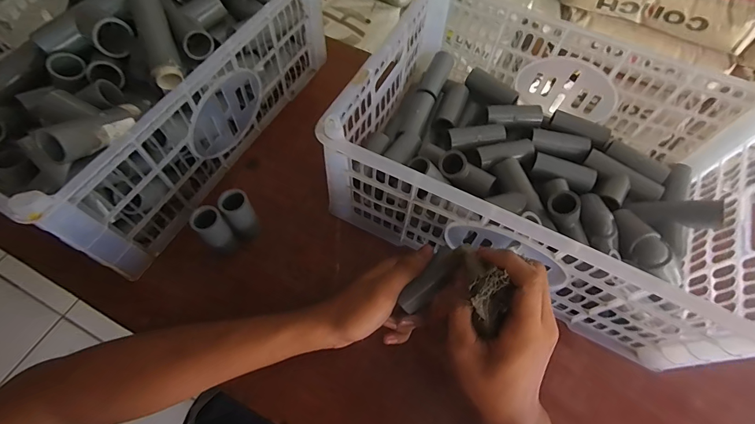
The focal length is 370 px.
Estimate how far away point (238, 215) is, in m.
0.384
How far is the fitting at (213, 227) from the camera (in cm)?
38.6
